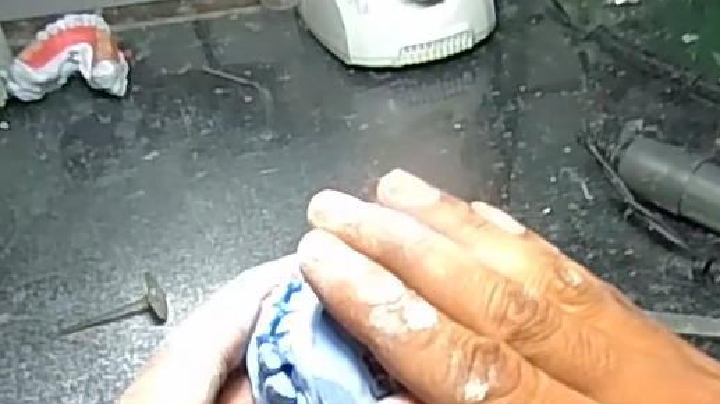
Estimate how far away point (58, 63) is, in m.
0.47
